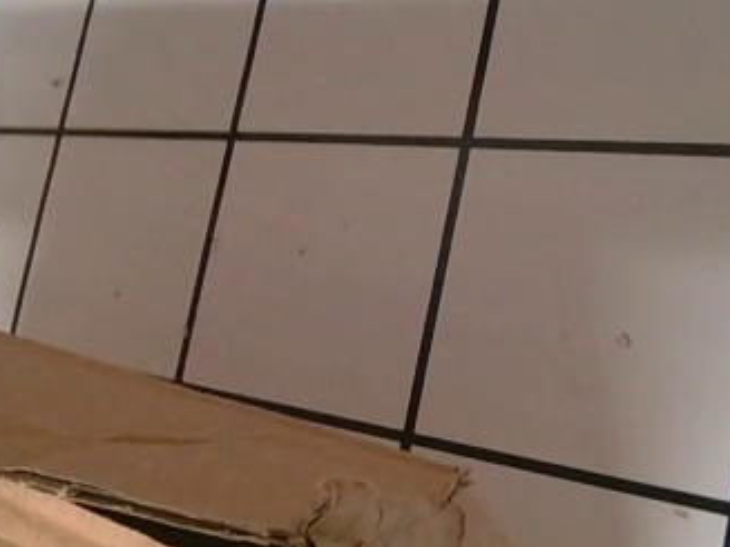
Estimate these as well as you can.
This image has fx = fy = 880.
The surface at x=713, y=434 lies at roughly 0.244 meters from the camera.
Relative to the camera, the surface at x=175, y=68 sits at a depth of 0.373 meters.
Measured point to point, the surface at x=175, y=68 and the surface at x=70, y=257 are 0.093 meters apart.
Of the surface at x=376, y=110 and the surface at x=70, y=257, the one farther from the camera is the surface at x=70, y=257.
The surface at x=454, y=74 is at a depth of 0.309 meters.
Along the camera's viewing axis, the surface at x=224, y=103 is 0.356 meters out.
